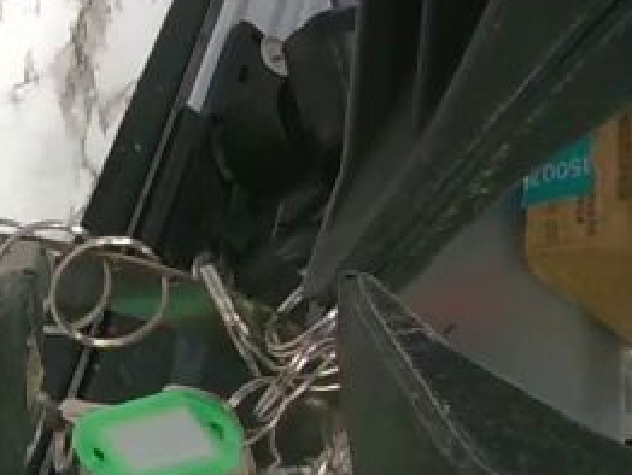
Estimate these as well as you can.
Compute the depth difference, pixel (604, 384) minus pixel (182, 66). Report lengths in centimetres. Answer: 28.2 cm
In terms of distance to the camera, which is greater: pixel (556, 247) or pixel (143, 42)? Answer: pixel (556, 247)
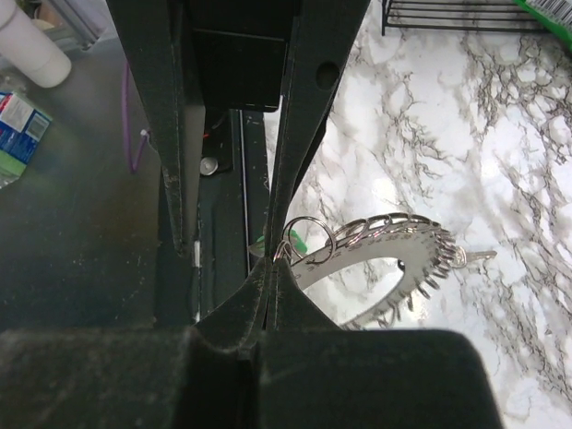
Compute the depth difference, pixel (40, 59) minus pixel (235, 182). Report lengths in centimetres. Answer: 12.1 cm
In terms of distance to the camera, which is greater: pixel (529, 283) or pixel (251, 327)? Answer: pixel (529, 283)
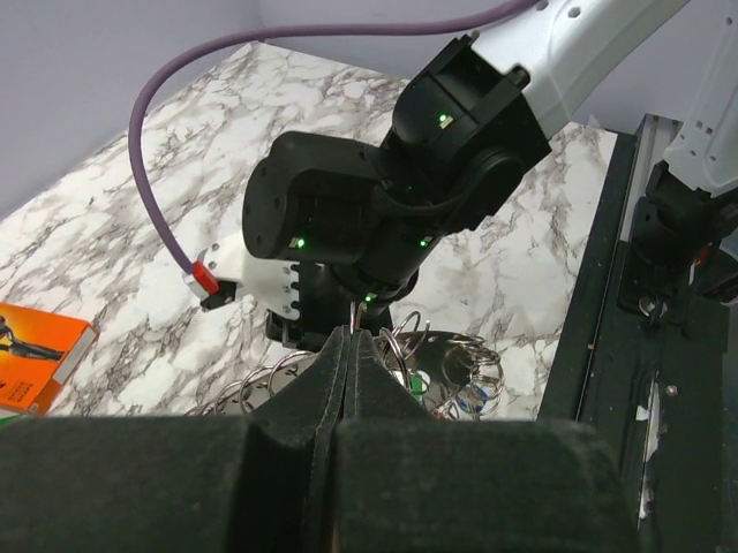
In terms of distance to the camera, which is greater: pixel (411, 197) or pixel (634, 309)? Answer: pixel (634, 309)
